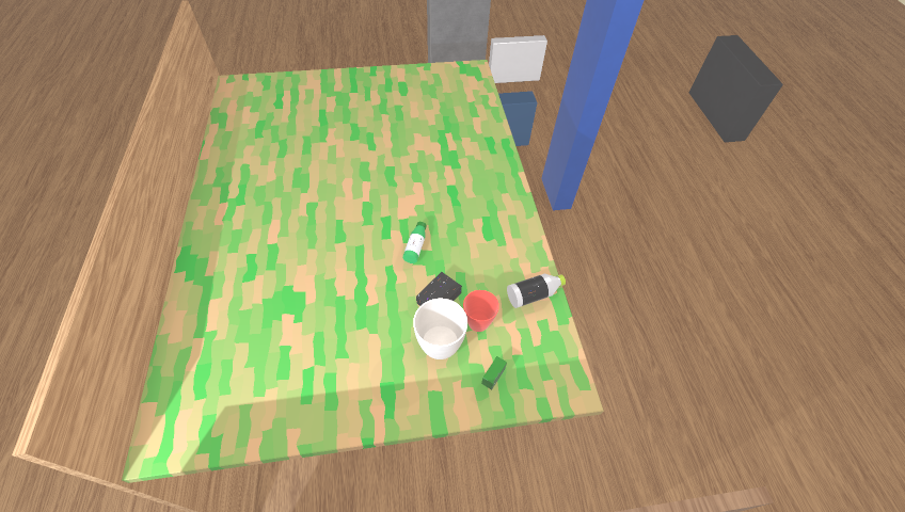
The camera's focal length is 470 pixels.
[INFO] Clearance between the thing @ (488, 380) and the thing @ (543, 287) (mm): 158 millimeters
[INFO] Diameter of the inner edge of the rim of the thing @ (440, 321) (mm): 122 millimeters
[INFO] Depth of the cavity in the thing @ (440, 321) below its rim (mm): 110 millimeters
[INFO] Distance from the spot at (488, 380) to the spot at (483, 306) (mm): 204 millimeters
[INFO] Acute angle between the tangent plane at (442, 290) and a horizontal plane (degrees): 0°
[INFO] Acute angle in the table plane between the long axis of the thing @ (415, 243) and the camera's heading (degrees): 11°
